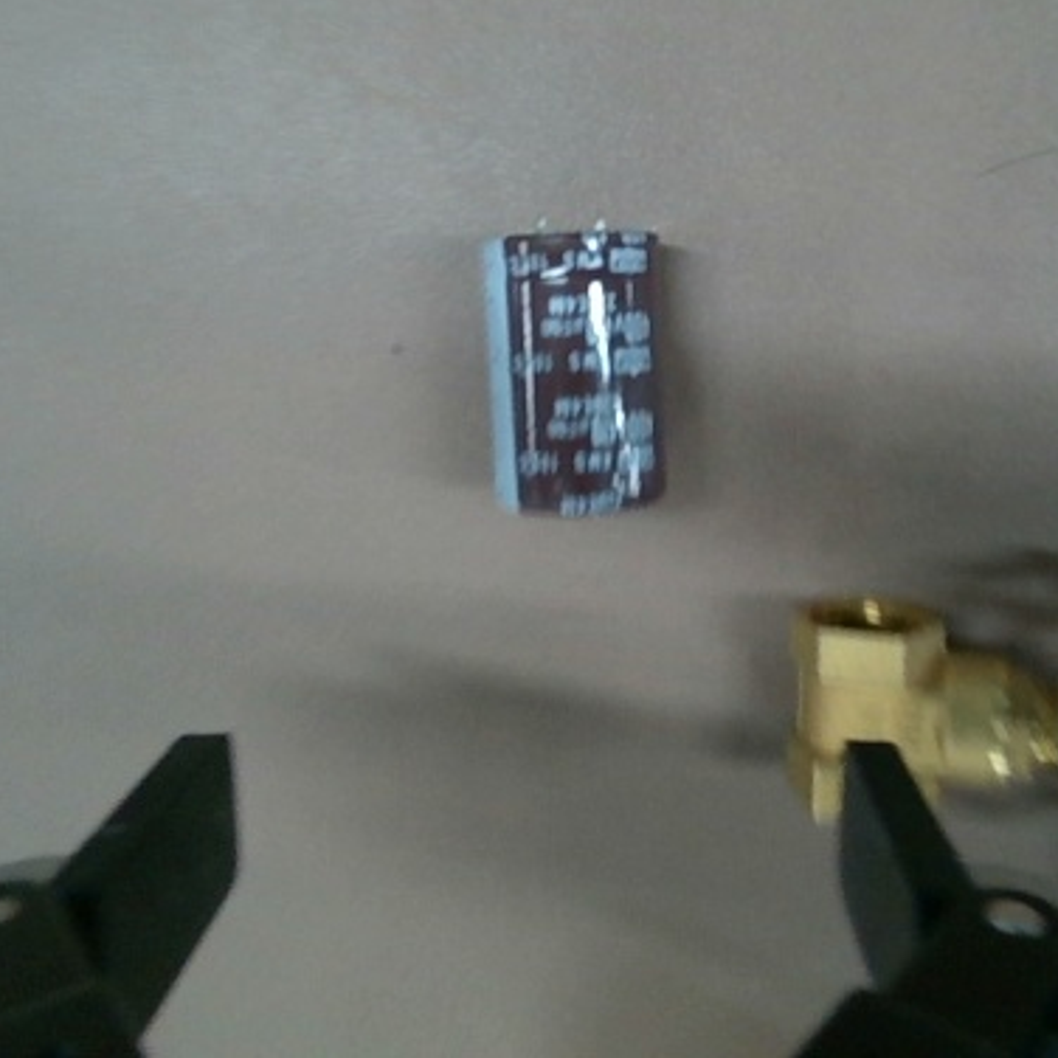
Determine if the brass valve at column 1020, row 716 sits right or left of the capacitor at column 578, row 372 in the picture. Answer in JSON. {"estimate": "right"}
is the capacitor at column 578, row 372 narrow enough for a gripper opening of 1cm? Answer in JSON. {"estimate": false}
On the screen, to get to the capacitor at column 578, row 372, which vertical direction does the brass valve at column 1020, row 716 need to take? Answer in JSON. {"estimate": "up"}
